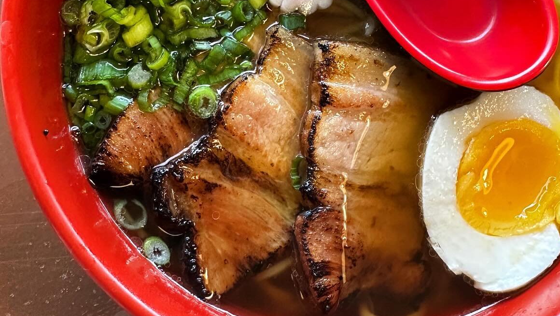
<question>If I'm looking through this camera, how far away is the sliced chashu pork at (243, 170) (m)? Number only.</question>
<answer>0.265</answer>
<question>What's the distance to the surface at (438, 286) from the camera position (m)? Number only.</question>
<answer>0.270</answer>
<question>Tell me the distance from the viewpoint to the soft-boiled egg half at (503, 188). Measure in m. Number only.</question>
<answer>0.262</answer>
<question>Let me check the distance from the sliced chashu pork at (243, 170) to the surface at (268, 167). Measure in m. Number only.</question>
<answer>0.007</answer>
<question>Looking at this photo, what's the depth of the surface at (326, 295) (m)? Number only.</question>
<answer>0.257</answer>
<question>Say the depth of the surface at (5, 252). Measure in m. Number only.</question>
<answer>0.275</answer>
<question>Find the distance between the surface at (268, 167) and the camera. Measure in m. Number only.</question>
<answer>0.265</answer>
